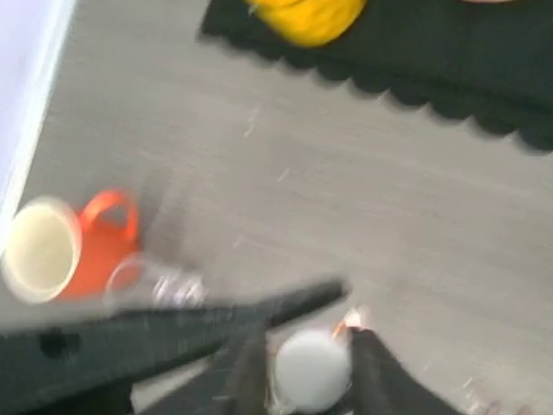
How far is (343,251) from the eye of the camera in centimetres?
53.0

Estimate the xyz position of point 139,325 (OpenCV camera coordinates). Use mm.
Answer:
(-33, 29, 153)

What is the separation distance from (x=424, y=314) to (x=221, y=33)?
1.052 feet

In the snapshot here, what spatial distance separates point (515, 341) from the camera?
463 millimetres

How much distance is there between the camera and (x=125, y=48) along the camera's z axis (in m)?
0.653

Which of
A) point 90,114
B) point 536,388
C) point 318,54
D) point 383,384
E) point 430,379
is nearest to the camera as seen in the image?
point 383,384

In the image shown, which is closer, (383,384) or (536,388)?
(383,384)

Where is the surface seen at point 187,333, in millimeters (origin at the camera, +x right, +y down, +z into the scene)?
(-22, 32, 157)

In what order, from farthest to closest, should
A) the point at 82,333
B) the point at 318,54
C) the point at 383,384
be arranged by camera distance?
the point at 318,54
the point at 82,333
the point at 383,384

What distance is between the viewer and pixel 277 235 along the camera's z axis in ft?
1.827

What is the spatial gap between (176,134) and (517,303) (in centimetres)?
35.0

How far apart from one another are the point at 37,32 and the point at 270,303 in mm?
660

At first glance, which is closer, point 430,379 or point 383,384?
point 383,384

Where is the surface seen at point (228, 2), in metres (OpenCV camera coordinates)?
(-0.044, -0.190, 0.601)

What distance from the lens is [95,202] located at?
538mm

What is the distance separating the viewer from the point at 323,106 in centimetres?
55.6

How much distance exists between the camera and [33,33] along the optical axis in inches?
28.76

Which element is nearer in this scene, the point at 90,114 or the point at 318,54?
the point at 318,54

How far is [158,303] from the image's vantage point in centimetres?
57.3

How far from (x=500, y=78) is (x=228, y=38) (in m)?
0.253

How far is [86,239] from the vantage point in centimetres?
52.6

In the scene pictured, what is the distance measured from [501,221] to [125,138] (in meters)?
0.372

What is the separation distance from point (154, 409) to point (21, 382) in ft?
0.178
